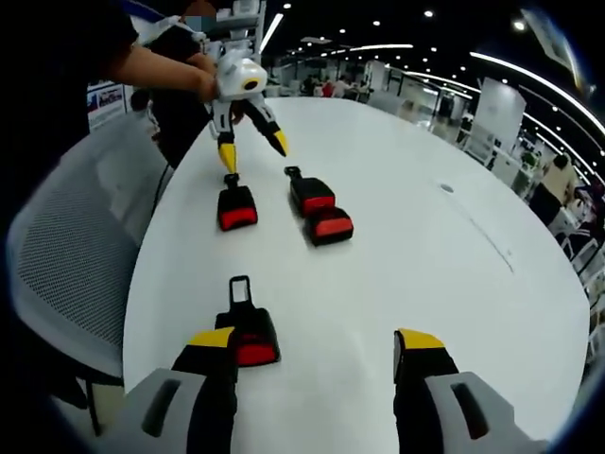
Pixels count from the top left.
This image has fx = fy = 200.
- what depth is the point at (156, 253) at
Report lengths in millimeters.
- 214 millimeters
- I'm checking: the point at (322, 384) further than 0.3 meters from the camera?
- nope
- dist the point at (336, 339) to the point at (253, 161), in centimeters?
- 38.0 centimeters
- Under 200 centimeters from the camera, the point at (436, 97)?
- nope
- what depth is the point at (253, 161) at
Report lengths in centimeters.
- 40.6 centimeters
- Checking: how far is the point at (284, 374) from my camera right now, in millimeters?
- 137 millimeters
